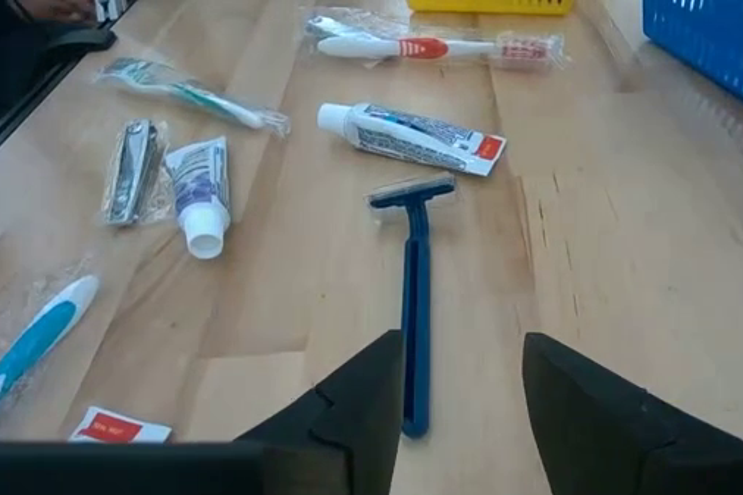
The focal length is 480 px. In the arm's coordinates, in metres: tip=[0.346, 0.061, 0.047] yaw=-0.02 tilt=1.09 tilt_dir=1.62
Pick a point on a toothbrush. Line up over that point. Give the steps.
Toothbrush: pixel (56, 318)
Going straight down, the gripper lands at: (485, 450)
Error right in the picture ≈ -0.178 m
Error up in the picture ≈ 0.059 m
Picture right, in the arm's axes = (cos(yaw), sin(yaw)) = (cos(-0.02), sin(-0.02)) = (1.000, -0.020)
Picture up, in the arm's axes = (-sin(yaw), cos(yaw)) = (0.020, 1.000)
Move = error right × picture right + error up × picture up = -0.178 × (1.000, -0.020) + 0.059 × (0.020, 1.000) = (-0.177, 0.063) m
New position = tip + move = (0.346, 0.061) + (-0.177, 0.063) = (0.169, 0.124) m
Length of the move = √((-0.177)² + 0.063²) = 0.188 m
Lined up already (within 0.02 m)? 0.188 ≥ 0.02, so no
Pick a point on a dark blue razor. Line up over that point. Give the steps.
Dark blue razor: pixel (408, 197)
Going straight down, the gripper lands at: (485, 450)
Error right in the picture ≈ -0.026 m
Error up in the picture ≈ 0.109 m
Picture right, in the arm's axes = (cos(yaw), sin(yaw)) = (cos(-0.02), sin(-0.02)) = (1.000, -0.020)
Picture up, in the arm's axes = (-sin(yaw), cos(yaw)) = (0.020, 1.000)
Move = error right × picture right + error up × picture up = -0.026 × (1.000, -0.020) + 0.109 × (0.020, 1.000) = (-0.024, 0.110) m
New position = tip + move = (0.346, 0.061) + (-0.024, 0.110) = (0.322, 0.171) m
Length of the move = √((-0.024)² + 0.110²) = 0.113 m
Lined up already (within 0.02 m)? 0.113 ≥ 0.02, so no
